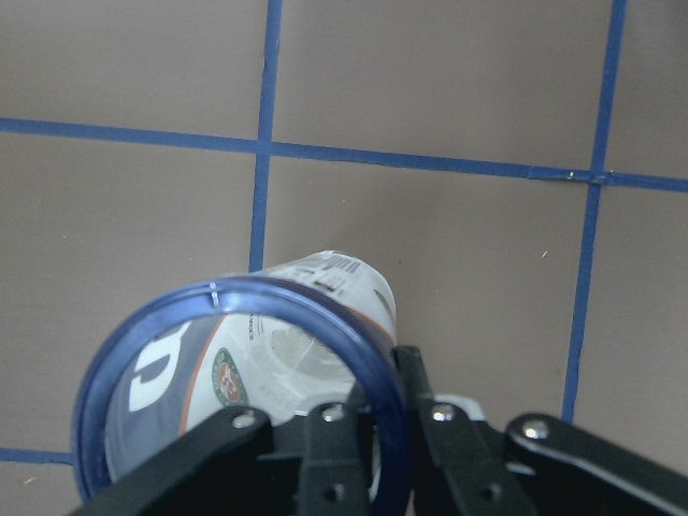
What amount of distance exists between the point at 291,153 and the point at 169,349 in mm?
221

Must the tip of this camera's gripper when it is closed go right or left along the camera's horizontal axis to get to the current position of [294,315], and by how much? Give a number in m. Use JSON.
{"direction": "left", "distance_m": 0.027}

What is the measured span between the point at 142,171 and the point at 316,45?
15.2 centimetres

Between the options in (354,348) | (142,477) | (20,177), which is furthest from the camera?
(20,177)

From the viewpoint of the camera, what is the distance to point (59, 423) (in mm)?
365

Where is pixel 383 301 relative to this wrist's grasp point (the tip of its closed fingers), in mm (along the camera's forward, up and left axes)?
(110, 14, -5)

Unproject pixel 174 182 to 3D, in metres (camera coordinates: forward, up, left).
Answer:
(0.357, 0.053, 0.127)

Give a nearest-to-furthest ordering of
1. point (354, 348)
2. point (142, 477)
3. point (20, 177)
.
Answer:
point (142, 477) → point (354, 348) → point (20, 177)

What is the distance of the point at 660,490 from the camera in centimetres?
8.7

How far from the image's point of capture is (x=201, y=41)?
352 millimetres

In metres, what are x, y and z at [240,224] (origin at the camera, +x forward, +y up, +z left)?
(0.360, 0.023, 0.081)

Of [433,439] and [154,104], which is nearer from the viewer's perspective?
[433,439]

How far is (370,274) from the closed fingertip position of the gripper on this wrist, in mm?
133

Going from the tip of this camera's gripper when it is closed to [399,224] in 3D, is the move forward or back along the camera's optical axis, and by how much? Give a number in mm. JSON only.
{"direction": "forward", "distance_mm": 205}

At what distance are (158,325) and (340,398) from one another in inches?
2.30

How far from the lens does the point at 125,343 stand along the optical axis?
5.67 inches

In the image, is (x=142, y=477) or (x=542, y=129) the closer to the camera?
(x=142, y=477)

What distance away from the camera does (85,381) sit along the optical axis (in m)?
0.145

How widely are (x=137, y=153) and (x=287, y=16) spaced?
143mm

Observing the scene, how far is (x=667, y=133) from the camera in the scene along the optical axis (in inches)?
14.47

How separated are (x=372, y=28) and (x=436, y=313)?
209 millimetres

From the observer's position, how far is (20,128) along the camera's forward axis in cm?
35.1

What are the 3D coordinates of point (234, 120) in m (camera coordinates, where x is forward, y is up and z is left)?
(0.356, 0.096, 0.084)

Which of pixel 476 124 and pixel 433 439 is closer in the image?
pixel 433 439

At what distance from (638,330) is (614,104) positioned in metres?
0.168

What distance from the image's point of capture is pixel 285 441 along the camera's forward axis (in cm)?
10.8

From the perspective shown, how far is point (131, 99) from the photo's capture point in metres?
0.353
